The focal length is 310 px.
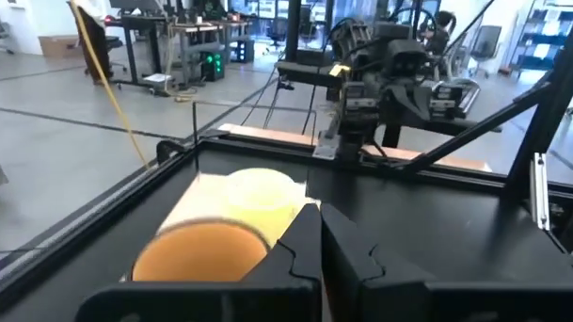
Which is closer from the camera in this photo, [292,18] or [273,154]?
[273,154]

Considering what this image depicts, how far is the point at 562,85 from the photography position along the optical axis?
1.787 feet

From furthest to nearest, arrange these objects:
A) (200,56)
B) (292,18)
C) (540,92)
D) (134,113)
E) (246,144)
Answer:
(200,56)
(134,113)
(292,18)
(246,144)
(540,92)

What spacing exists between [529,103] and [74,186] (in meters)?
2.54

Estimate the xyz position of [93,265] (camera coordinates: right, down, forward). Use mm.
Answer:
(-262, 143, 411)

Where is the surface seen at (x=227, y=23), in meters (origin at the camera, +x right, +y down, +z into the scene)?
(-0.939, -2.185, 4.864)

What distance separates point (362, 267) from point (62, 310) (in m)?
0.43

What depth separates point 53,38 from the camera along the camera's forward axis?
5073mm

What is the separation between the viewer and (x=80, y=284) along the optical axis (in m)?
0.38

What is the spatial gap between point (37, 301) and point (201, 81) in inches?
193.36

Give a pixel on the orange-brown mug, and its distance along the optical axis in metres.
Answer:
(199,253), 0.270 metres

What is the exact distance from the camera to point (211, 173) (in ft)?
2.13

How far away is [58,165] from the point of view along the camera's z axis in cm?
242.0

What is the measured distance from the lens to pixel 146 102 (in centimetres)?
396.3

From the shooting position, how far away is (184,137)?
3.02 meters

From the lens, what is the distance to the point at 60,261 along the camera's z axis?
41.1 cm

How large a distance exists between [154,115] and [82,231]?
3357 mm

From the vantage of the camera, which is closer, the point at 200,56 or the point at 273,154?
the point at 273,154
